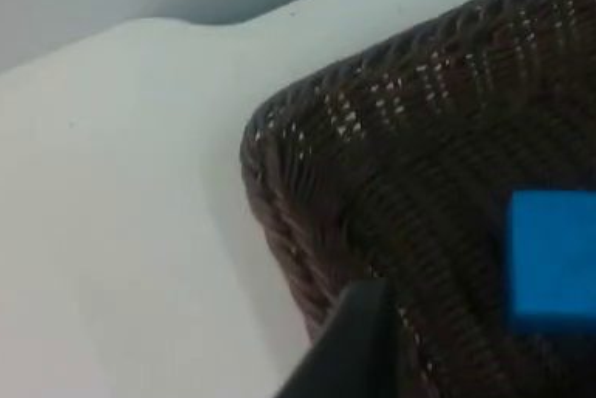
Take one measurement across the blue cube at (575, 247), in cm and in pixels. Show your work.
Physical span ≈ 5.4 cm
Opposite edges: (575, 191), (575, 329)
Apparent span = 329 - 191 = 138 px
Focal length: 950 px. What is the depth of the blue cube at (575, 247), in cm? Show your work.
Depth = focal length * physical span / apparent span = 950 * 5.4 / 138 = 37.2 cm
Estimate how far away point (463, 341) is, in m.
0.412
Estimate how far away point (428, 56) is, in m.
0.418
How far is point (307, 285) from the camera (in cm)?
36.8
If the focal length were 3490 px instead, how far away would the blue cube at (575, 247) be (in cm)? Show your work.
Depth = focal length * physical span / apparent span = 3490 * 5.4 / 138 = 136.6 cm
